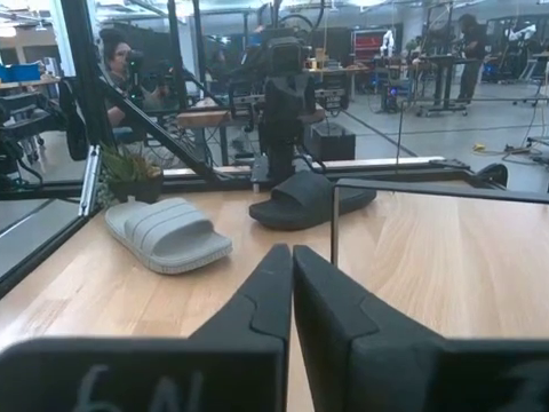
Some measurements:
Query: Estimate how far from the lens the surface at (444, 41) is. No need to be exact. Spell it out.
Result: four hundred fifty-one centimetres
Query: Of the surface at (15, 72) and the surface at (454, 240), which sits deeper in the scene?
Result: the surface at (15, 72)
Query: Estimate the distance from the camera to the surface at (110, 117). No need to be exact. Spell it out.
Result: seventy-two centimetres
